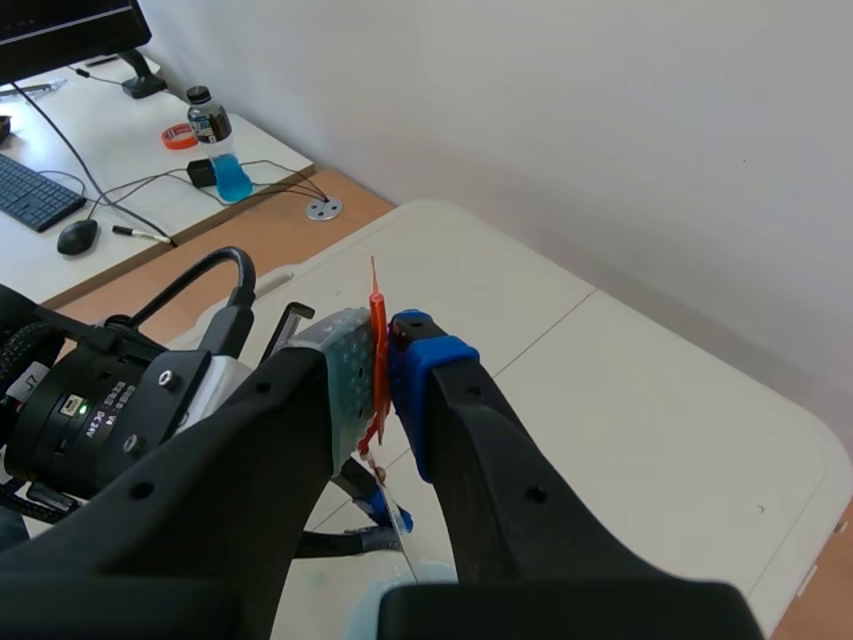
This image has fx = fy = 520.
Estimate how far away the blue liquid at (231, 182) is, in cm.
99.7
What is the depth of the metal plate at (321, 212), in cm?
110.1
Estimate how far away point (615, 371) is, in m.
0.499
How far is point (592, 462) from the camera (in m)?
0.440
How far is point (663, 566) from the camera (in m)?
0.384
